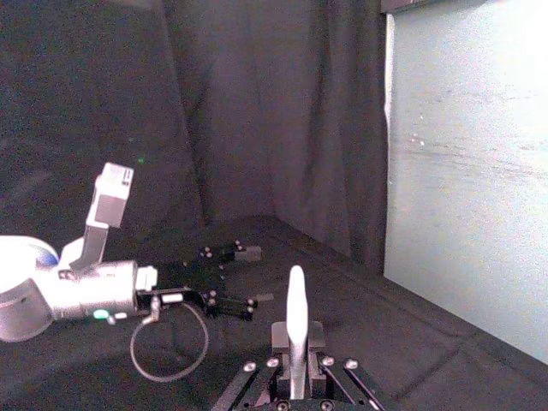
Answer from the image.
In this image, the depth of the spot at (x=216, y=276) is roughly 397 mm.
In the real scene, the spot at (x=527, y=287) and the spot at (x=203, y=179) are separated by 741 mm, point to point.
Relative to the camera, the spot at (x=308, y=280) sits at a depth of 594 mm.
